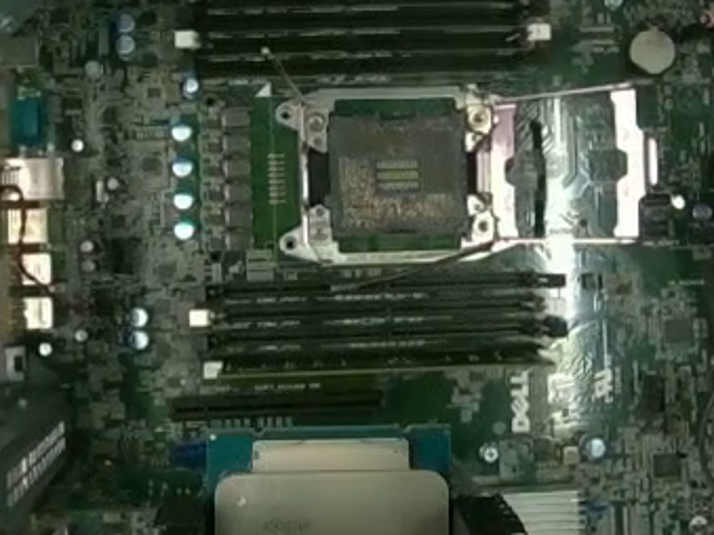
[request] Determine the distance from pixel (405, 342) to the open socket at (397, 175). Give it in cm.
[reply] Around 7.2 centimeters, point to point.
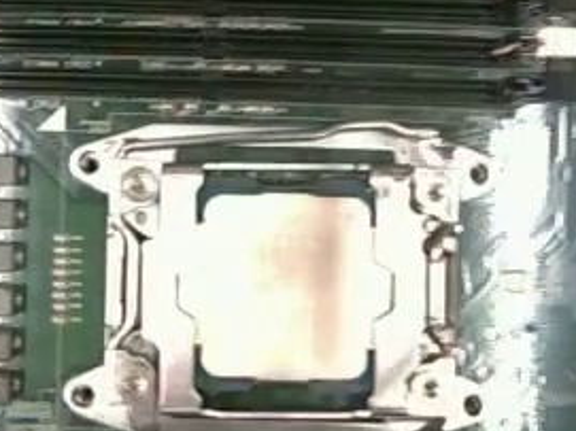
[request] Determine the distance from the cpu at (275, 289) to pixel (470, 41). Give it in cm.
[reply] Around 7.7 centimeters, point to point.
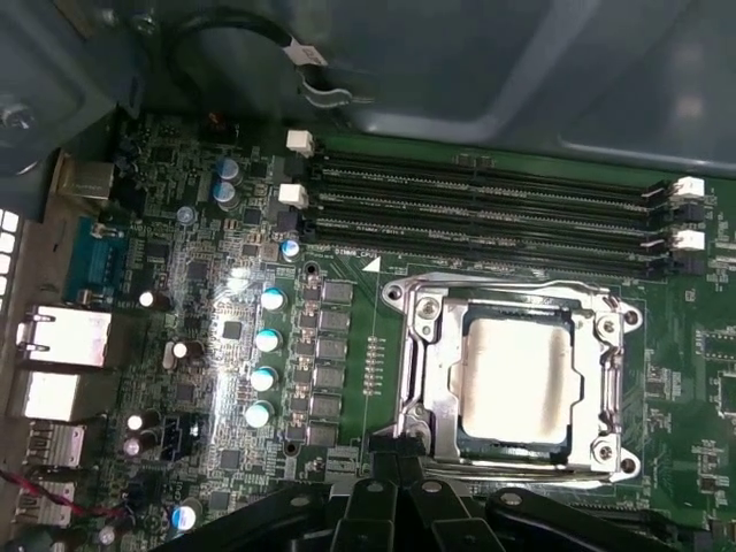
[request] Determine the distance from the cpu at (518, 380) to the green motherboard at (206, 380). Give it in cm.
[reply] Around 11.6 centimeters, point to point.
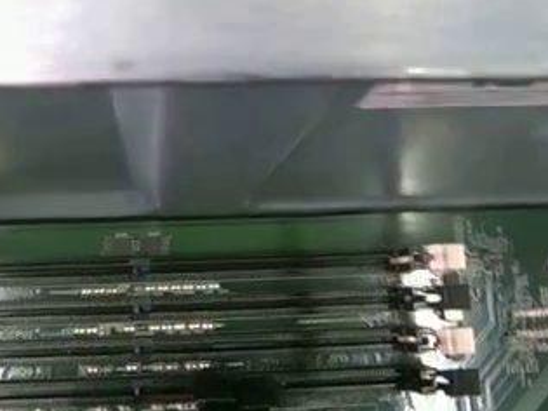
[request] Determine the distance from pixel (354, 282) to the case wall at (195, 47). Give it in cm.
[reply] Around 15.9 centimeters, point to point.
